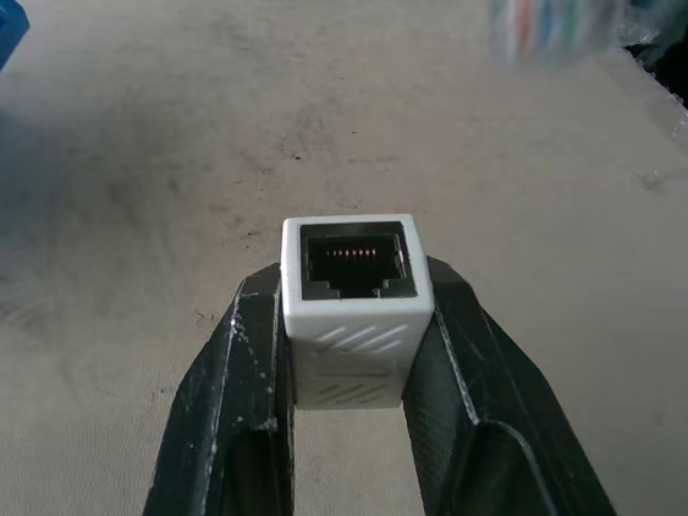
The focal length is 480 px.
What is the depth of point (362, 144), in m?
0.176
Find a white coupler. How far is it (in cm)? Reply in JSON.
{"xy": [354, 306], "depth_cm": 7.0}
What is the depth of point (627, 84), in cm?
20.8
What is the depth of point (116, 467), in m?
0.104
